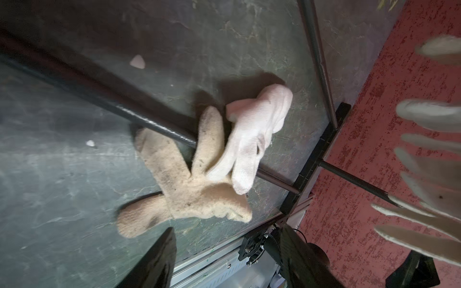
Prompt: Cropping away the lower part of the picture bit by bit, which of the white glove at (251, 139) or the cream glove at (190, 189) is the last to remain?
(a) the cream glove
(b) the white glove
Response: b

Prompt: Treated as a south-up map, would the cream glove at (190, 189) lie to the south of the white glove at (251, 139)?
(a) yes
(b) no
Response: b

